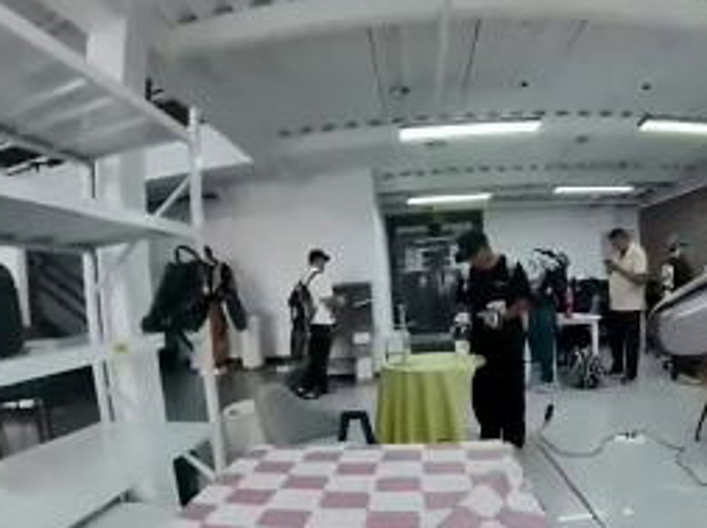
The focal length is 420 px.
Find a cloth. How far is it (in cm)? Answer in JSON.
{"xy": [426, 389], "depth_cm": 215.3}
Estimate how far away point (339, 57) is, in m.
2.802
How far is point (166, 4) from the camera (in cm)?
198.6
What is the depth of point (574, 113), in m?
3.817
